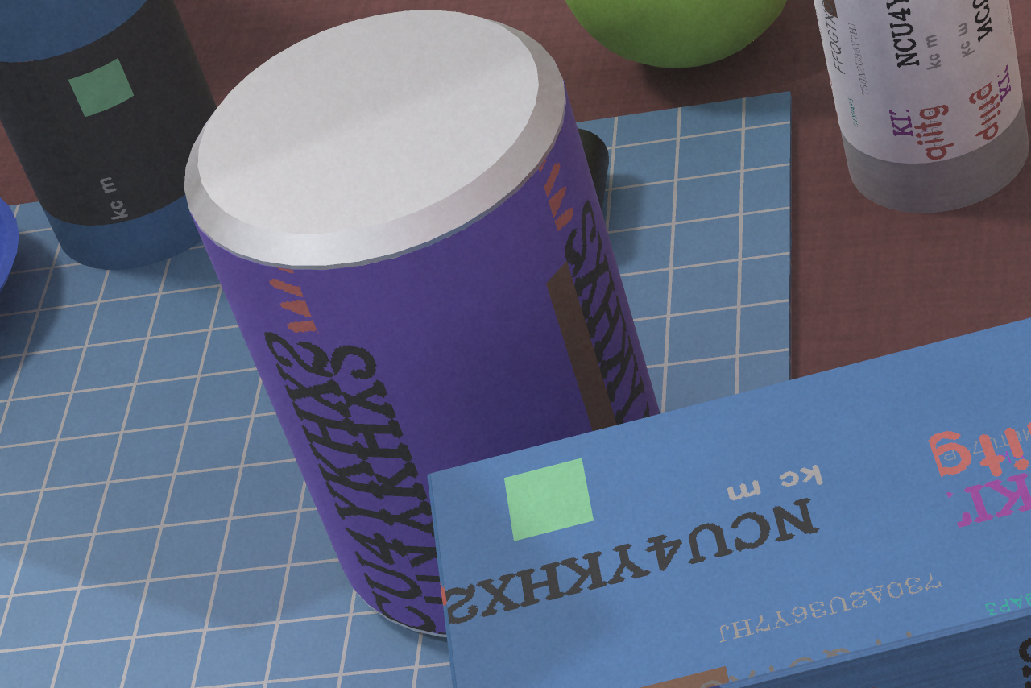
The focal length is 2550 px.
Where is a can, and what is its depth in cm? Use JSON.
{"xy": [414, 272], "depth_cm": 45.3}
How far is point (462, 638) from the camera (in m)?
0.39
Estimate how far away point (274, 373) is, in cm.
48.5
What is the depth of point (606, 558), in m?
0.40
